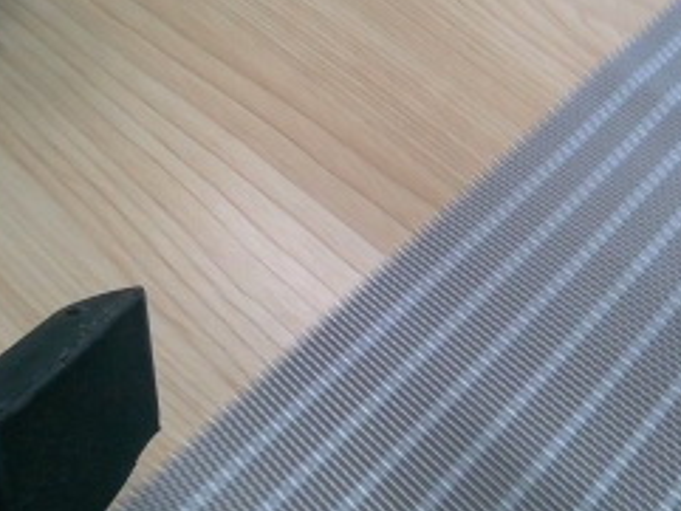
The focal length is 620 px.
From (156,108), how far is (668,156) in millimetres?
165

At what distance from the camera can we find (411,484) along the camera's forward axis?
13.7 centimetres

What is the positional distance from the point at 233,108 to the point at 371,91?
0.153 feet

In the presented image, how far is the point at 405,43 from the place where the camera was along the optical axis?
21.9 cm

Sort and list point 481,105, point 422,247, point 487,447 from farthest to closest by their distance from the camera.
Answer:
point 481,105 > point 422,247 > point 487,447

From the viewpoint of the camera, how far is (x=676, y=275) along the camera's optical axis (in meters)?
0.159

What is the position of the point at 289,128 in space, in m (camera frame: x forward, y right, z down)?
(0.202, -0.016, -0.041)

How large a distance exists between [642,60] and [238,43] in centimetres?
14.1

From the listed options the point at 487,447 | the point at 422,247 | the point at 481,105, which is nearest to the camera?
the point at 487,447

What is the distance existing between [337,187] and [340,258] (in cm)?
2.5

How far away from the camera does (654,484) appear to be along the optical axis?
131mm

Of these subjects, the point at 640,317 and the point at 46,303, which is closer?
the point at 640,317

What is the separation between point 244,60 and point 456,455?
0.506 ft

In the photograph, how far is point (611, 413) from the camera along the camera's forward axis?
14.1cm

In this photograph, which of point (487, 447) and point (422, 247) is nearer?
point (487, 447)

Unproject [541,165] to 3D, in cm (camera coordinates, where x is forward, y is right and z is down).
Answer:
(18.3, 6.1, -2.7)

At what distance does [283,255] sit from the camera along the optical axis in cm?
17.5

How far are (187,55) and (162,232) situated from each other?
0.078 metres

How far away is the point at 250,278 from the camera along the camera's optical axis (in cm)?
17.2

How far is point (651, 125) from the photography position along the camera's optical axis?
187mm

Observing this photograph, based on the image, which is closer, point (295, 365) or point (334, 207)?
point (295, 365)

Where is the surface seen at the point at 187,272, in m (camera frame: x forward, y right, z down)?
(0.175, -0.043, 0.005)

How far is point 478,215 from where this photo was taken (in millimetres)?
175
